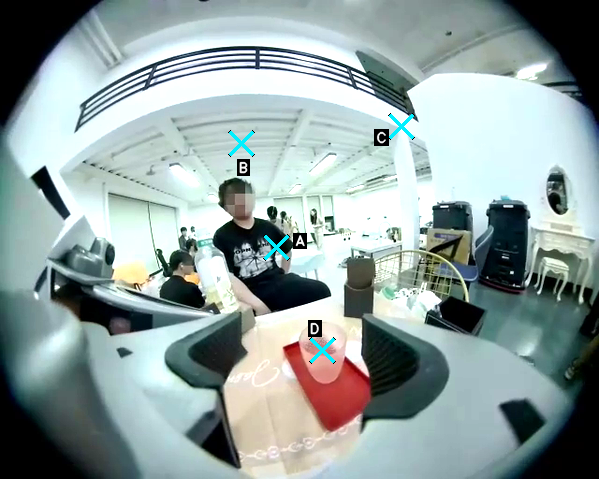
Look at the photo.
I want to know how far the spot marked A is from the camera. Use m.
1.0
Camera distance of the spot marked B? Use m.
2.1
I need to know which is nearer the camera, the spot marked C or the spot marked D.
spot marked D
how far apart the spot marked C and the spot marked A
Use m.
2.8
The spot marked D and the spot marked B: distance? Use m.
3.0
